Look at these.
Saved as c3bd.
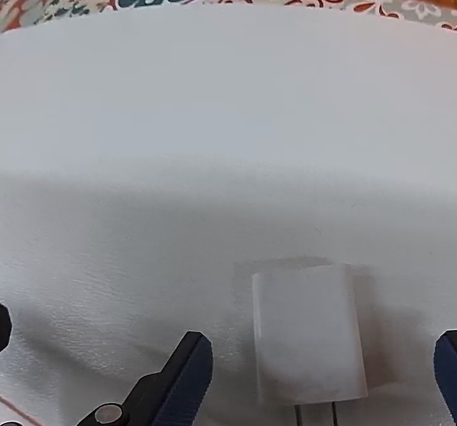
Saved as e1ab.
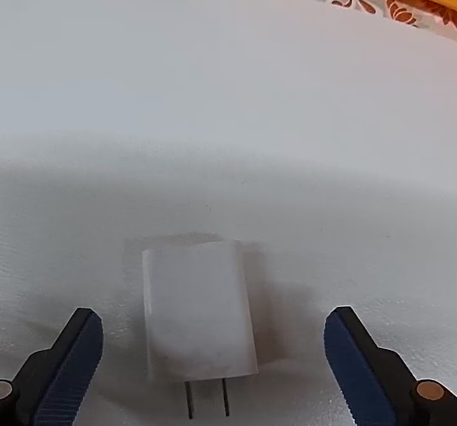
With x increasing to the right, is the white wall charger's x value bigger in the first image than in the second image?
Yes
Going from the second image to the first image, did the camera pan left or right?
Left
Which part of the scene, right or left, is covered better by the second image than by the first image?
Right
